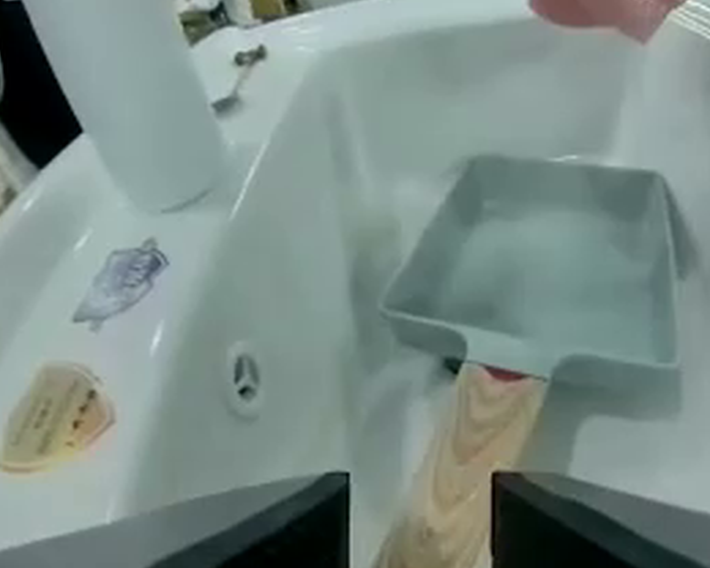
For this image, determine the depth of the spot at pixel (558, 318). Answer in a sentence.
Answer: The camera depth at the spot at pixel (558, 318) is 0.235 m.
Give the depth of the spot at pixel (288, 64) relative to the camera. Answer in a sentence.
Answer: The image puts the spot at pixel (288, 64) at a depth of 0.301 m.
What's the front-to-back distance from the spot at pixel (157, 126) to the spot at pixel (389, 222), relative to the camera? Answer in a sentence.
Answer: Taking the spot at pixel (157, 126) as the reference, the spot at pixel (389, 222) is farther away by 0.201 m.
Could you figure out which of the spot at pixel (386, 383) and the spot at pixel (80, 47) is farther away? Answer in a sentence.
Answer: Between the spot at pixel (386, 383) and the spot at pixel (80, 47), the greater distance from the camera belongs to the spot at pixel (386, 383).
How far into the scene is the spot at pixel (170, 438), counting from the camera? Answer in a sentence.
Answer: The spot at pixel (170, 438) is at a depth of 0.113 m.
